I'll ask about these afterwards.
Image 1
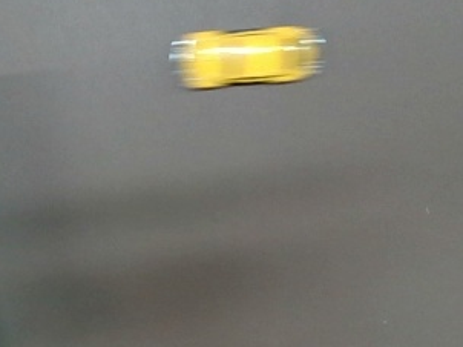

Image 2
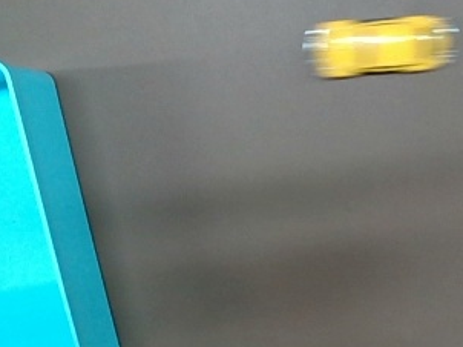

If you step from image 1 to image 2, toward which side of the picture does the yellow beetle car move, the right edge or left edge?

right edge

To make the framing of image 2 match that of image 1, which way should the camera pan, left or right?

right

